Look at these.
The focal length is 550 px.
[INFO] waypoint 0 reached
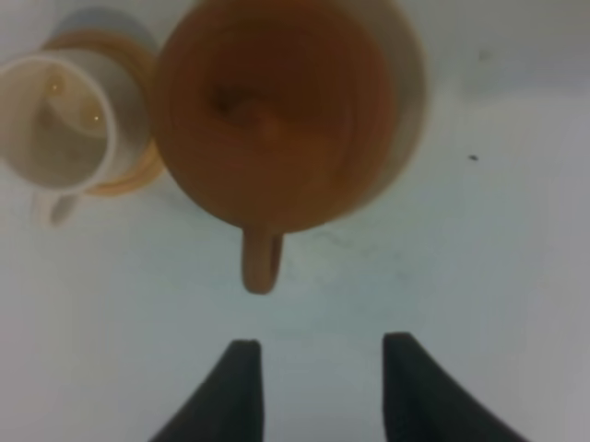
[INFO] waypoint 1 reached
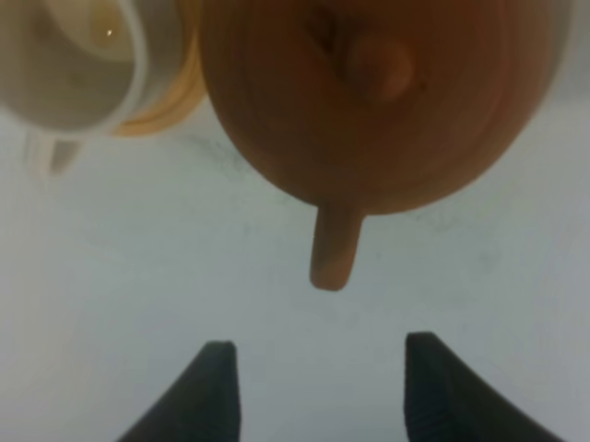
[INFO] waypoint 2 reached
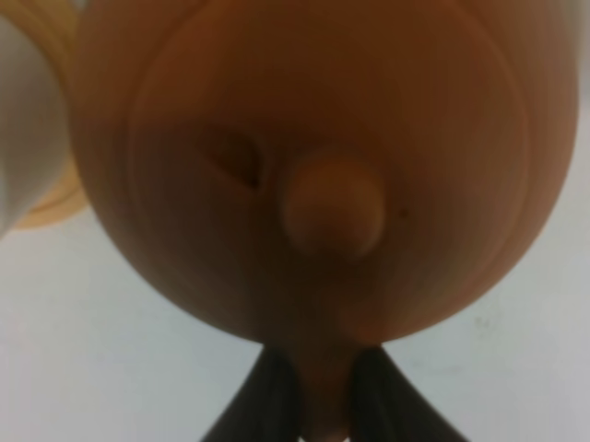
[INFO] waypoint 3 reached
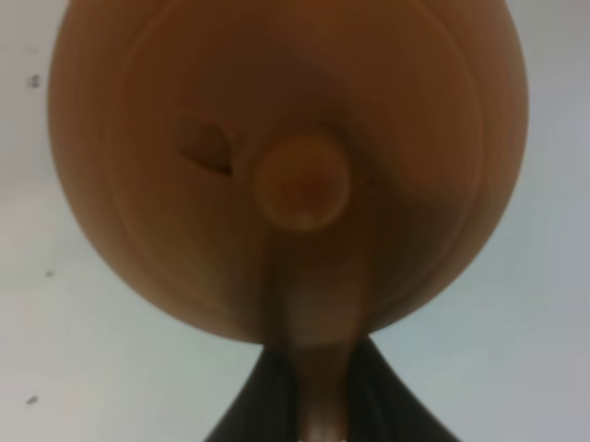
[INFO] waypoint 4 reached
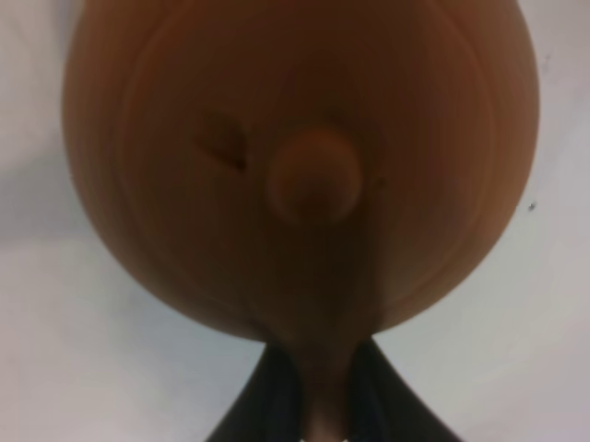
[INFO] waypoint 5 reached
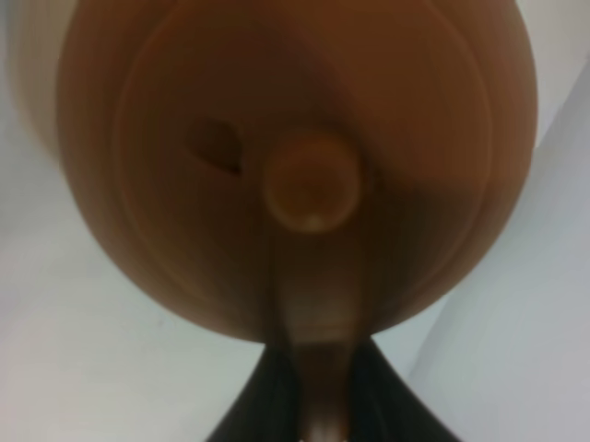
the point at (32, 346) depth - 22.6 cm.
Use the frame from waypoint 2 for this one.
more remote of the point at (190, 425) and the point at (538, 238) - The point at (190, 425).
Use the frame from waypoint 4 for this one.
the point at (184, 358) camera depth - 22.9 cm.
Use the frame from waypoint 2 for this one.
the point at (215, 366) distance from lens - 20.6 cm.
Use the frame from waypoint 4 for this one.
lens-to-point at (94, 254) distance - 18.7 cm.
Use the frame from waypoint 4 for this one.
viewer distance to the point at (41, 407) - 20.5 cm.
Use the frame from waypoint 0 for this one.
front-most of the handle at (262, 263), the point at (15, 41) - The handle at (262, 263).
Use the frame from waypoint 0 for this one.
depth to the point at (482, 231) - 25.5 cm.
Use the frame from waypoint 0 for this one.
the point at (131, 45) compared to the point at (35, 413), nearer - The point at (131, 45).
